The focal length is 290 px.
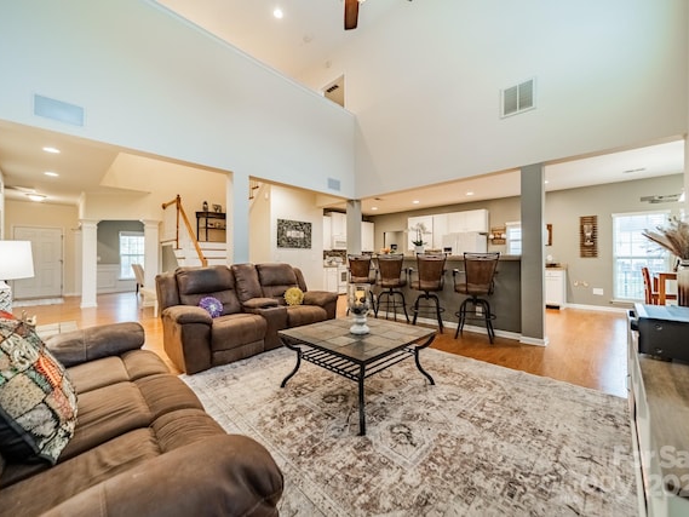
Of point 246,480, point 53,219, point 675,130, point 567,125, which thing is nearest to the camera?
point 246,480

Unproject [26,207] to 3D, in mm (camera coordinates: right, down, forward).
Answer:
(-8042, -1291, 7573)

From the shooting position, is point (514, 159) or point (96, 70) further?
point (514, 159)

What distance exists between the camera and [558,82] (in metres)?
3.43

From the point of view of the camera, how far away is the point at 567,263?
19.9 ft

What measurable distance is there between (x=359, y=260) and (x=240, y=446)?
396 cm

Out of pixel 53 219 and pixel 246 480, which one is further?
pixel 53 219

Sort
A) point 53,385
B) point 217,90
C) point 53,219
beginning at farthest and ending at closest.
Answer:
point 53,219
point 217,90
point 53,385

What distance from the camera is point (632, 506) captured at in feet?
3.97

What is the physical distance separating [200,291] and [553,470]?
132 inches

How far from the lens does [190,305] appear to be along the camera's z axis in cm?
316

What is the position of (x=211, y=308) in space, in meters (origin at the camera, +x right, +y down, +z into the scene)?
(-1.44, 0.54, 3.20)

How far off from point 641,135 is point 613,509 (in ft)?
11.5

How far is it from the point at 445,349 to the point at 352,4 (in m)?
3.88

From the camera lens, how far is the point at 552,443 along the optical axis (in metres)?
1.63

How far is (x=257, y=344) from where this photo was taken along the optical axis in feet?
10.2

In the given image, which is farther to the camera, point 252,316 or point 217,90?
point 217,90

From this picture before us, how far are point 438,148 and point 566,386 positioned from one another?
11.5 feet

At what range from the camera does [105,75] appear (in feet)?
10.2

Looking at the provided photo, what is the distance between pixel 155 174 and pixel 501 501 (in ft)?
26.7

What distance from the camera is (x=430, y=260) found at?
159 inches

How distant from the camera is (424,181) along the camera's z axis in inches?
185

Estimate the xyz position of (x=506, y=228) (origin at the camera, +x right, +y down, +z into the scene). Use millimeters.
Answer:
(3888, -727, 6862)
